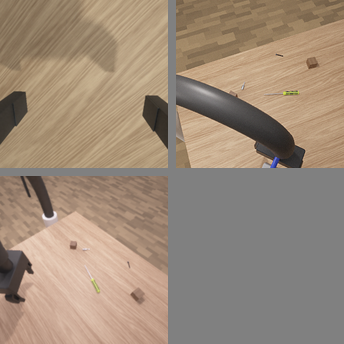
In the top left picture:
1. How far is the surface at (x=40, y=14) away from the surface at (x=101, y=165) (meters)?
Around 0.243 m.
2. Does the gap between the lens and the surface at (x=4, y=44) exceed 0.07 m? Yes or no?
yes
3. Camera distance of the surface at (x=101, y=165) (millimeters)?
236 mm from the camera.
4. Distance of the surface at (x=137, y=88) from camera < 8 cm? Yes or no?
no
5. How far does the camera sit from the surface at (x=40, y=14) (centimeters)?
Roughly 14.9 cm from the viewpoint.
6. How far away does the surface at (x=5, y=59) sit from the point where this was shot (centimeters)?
Around 16.9 cm.
